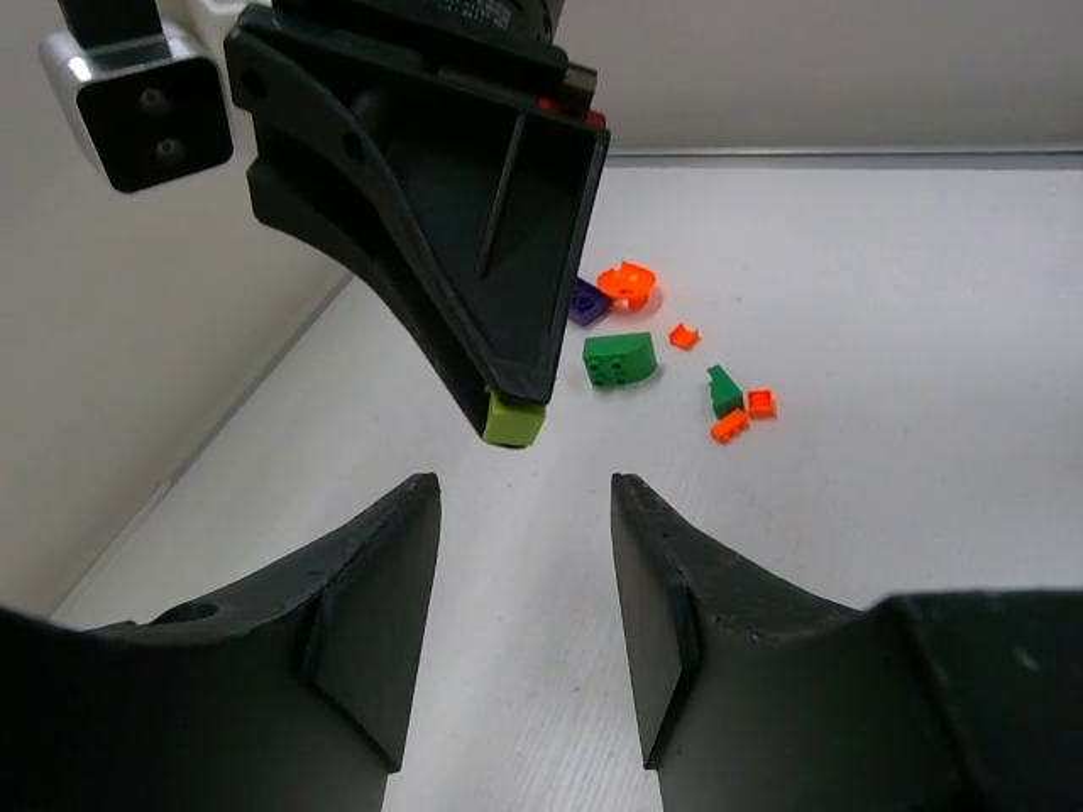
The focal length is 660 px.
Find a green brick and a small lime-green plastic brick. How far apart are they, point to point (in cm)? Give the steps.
Green brick: at (615, 359), depth: about 46.3 cm
Small lime-green plastic brick: at (513, 423), depth: about 16.3 cm
Difference across the image: about 6.9 cm
Depth difference = 46.3 - 16.3 = 30.0 cm
Distance = sqrt(difference across the image^2 + depth difference^2) = sqrt(6.9^2 + 30.0^2) = 30.8 cm
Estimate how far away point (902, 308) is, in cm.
45.6
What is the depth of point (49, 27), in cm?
44.1
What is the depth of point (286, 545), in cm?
46.8
